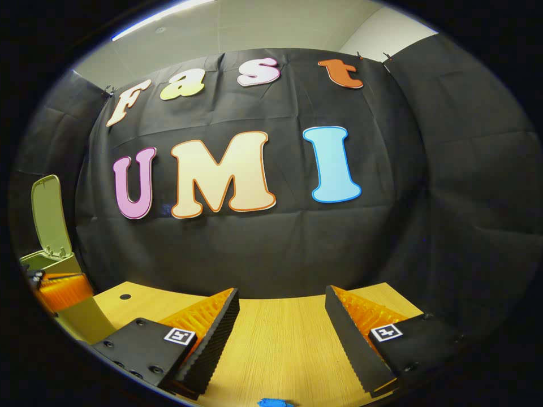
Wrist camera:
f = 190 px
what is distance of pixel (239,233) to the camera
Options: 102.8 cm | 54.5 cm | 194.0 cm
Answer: 54.5 cm
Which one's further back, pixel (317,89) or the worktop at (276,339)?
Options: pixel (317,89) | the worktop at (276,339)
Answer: pixel (317,89)
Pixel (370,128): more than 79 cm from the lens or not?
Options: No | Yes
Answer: No
